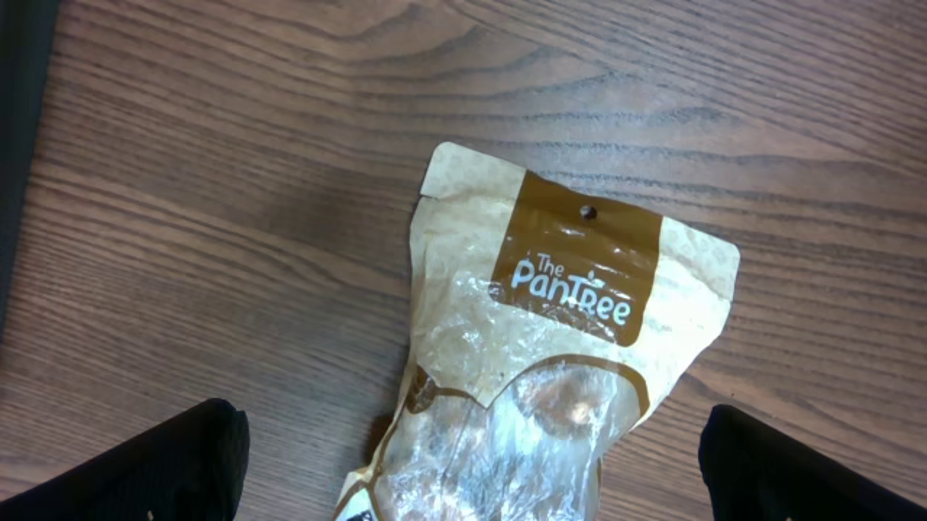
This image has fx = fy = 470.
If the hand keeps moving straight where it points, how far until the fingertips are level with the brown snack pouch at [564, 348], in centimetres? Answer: 10.1 centimetres more.
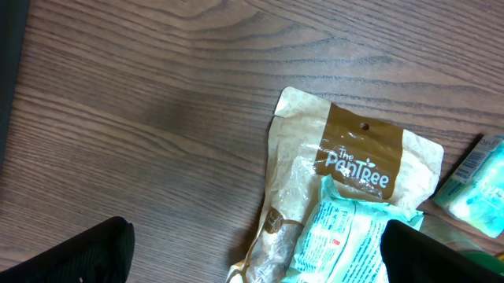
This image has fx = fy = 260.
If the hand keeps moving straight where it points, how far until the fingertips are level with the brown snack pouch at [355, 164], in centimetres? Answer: 10.8 centimetres more.
